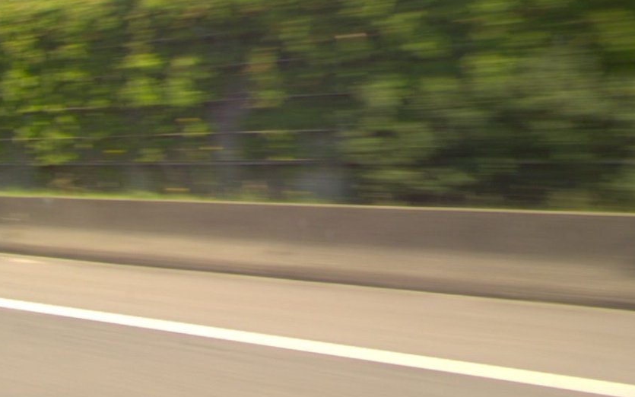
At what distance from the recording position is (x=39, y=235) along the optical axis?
11594mm

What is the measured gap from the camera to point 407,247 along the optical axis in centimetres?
868

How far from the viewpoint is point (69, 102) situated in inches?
539

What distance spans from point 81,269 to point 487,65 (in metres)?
6.00

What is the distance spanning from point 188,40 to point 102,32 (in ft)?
6.60

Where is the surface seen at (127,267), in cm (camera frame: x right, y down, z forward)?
(-266, 92, 1033)

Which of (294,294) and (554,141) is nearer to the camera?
(294,294)

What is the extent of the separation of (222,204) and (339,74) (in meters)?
2.60

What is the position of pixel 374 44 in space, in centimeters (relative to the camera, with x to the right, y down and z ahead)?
(79, -209, 1045)

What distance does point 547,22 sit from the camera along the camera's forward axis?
30.7 ft

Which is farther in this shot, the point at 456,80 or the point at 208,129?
the point at 208,129

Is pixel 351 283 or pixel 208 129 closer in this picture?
pixel 351 283

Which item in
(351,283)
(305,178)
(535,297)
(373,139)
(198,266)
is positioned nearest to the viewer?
(535,297)

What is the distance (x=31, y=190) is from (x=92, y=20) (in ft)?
12.2

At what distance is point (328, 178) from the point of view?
37.3 feet

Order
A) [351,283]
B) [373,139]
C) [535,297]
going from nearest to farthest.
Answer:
[535,297], [351,283], [373,139]

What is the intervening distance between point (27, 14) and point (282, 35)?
5694 mm

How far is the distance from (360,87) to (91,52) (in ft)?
18.2

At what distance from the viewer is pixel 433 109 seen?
987cm

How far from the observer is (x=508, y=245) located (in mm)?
8134

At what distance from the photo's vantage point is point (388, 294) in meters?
8.30

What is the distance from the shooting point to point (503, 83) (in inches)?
370

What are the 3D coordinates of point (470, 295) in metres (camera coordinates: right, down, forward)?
(1.62, 0.99, 8.14)
